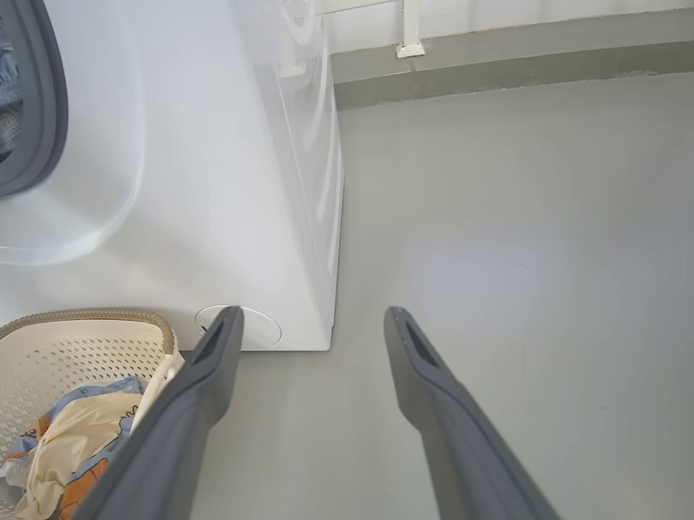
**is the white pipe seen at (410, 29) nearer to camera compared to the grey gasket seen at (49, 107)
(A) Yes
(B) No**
B

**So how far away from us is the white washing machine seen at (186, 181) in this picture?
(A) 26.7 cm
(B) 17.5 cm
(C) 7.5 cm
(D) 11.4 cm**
A

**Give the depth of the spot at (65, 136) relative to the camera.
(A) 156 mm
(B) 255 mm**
B

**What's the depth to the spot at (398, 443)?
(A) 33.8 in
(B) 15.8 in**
B

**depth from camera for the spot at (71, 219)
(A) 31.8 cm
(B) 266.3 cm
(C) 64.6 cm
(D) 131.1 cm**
A

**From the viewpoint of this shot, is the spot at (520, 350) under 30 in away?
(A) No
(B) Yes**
B

